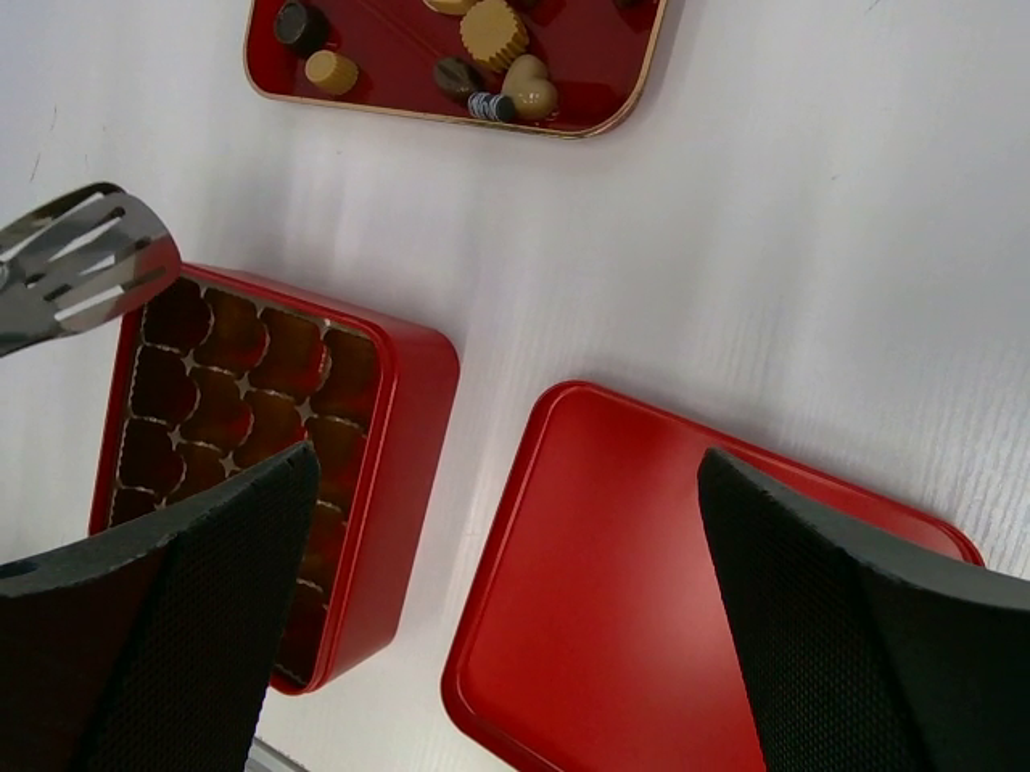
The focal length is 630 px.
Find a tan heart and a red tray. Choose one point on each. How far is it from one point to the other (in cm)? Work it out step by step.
Tan heart: pixel (535, 95), depth ≈ 28.6 cm
Red tray: pixel (591, 660), depth ≈ 29.2 cm
Gap across the image ≈ 26.1 cm
Depth gap = 29.2 - 28.6 = 0.6 cm
Distance = sqrt(gap across the image^2 + depth gap^2) = sqrt(26.1^2 + 0.6^2) = 26.1 cm
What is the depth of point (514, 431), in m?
0.308
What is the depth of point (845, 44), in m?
0.243
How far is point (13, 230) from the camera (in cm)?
23.9
